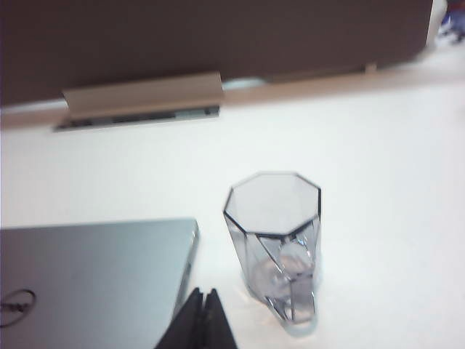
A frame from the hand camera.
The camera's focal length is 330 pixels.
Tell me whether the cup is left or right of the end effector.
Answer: right
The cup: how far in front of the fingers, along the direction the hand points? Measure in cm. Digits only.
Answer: 11.3
